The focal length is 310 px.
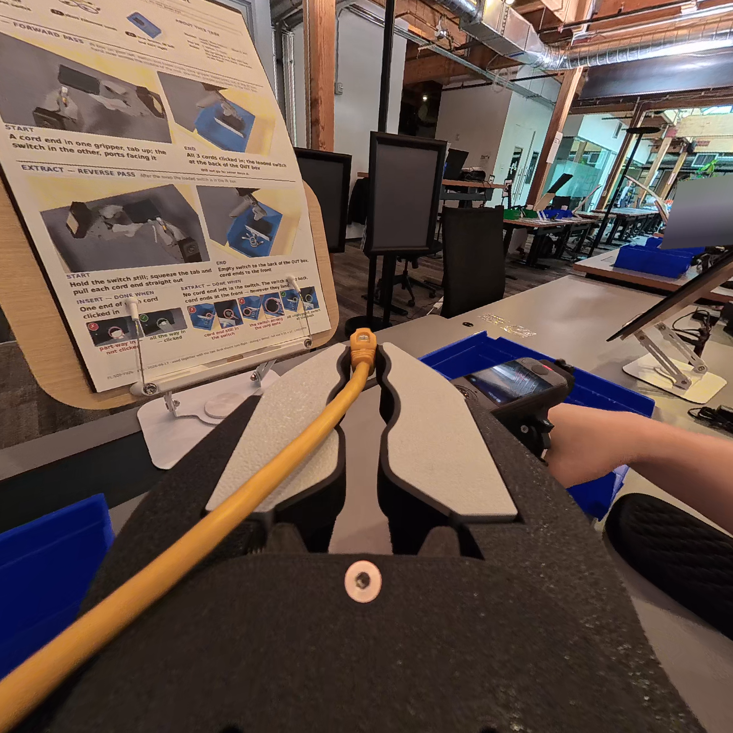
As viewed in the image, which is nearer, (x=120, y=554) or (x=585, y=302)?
(x=120, y=554)

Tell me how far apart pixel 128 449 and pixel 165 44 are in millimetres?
485

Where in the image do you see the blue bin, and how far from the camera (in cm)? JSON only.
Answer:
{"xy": [594, 388], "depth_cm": 49.5}

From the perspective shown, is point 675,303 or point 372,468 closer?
point 372,468

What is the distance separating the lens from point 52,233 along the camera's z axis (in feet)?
0.892

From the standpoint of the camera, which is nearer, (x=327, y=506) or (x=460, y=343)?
(x=327, y=506)

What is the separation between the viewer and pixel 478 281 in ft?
4.561

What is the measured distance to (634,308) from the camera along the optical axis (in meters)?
1.269

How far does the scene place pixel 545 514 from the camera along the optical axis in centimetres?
6.4

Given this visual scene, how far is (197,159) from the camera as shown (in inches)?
13.39

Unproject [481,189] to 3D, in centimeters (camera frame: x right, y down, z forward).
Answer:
(111.7, -171.9, 299.5)

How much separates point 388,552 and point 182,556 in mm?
330

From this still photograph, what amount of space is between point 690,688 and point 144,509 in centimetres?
44.5

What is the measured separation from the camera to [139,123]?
1.014ft

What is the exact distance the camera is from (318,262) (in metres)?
0.451

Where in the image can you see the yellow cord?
(279, 460)

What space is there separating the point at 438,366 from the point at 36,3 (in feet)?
1.953

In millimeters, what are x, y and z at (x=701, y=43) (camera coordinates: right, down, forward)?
(4033, -3886, 3698)

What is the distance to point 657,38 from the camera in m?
3.851
